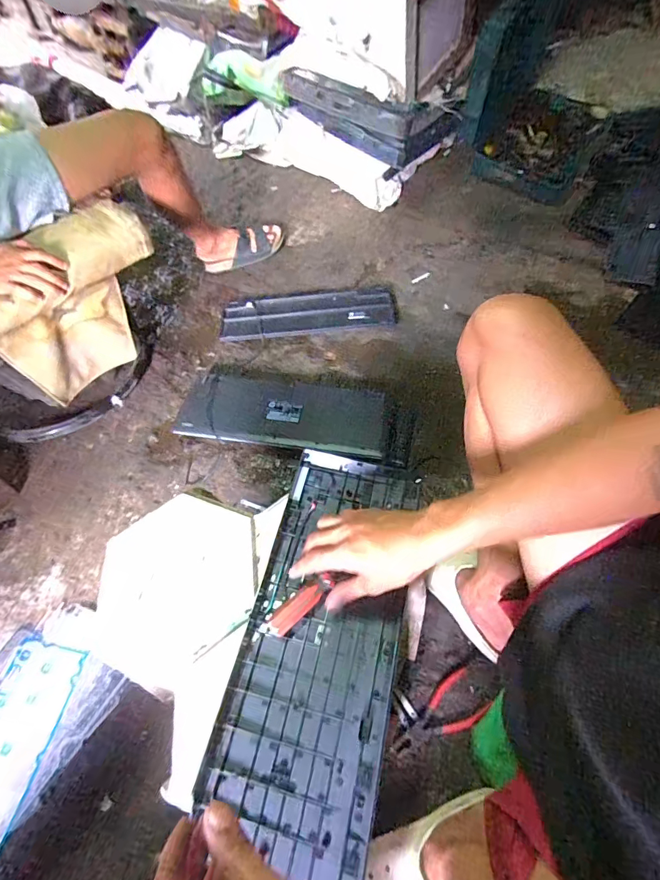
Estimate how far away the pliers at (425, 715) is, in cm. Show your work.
Opposite edges: (392, 742), (493, 702)
Physical size parallel to the image plane ≈ 16.0 cm
Size in pixels = √((493 - 392)² + (742 - 702)²) = 109 px
Focal length ≈ 430 px
Distance = focal length × physical size / size in pixels = 430 × 16.0 / 109 = 63.1 cm
